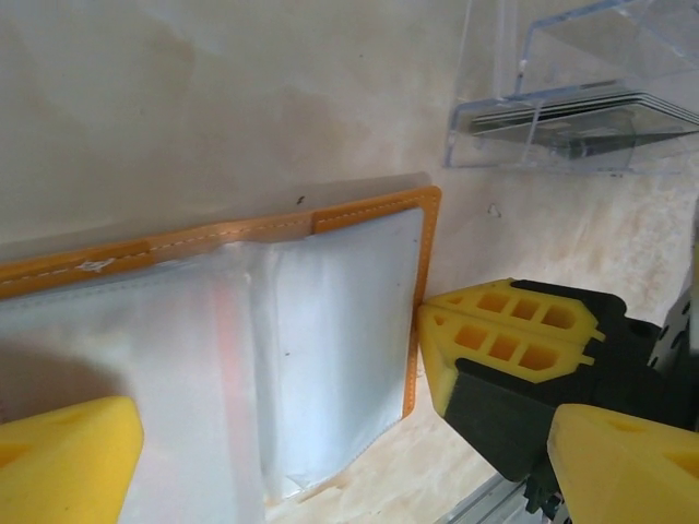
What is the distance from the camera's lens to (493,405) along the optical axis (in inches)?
5.30

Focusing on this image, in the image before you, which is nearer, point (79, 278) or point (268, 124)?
point (79, 278)

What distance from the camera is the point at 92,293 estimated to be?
0.289ft

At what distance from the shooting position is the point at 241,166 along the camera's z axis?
10.9 centimetres

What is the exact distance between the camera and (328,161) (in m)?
0.126

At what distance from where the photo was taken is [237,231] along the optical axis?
0.365 ft

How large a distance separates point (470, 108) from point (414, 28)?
0.039m

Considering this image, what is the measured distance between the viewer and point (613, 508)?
7.4cm

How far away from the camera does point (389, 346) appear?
15.7 cm

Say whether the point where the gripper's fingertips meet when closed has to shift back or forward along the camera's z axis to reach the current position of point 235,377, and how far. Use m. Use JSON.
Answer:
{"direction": "forward", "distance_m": 0.022}

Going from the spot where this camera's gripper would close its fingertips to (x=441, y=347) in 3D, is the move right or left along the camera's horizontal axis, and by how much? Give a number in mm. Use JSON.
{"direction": "right", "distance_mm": 34}

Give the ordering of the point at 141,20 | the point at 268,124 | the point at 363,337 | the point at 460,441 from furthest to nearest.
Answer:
the point at 460,441 → the point at 363,337 → the point at 268,124 → the point at 141,20

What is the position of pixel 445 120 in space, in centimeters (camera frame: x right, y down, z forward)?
(3.7, -5.2, 15.3)

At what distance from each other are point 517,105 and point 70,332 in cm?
14.2

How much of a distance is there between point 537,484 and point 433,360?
56mm

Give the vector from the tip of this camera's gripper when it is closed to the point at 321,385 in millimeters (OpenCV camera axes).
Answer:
(-7, 5, 45)

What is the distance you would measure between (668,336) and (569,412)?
0.078 meters

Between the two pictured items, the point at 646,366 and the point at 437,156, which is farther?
the point at 437,156

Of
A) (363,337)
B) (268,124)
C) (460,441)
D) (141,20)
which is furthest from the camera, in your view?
(460,441)

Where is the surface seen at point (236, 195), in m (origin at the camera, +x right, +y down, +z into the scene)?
(-0.027, -0.018, 0.111)

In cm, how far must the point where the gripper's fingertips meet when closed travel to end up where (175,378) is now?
4.4

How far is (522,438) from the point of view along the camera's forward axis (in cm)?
13.4

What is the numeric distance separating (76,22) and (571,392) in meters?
0.147

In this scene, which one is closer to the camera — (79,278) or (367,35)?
(79,278)

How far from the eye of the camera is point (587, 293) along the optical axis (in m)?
0.151

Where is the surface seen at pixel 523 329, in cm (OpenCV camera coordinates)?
(6.2, 2.2, 14.6)

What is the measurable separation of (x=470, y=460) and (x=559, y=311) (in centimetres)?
15.6
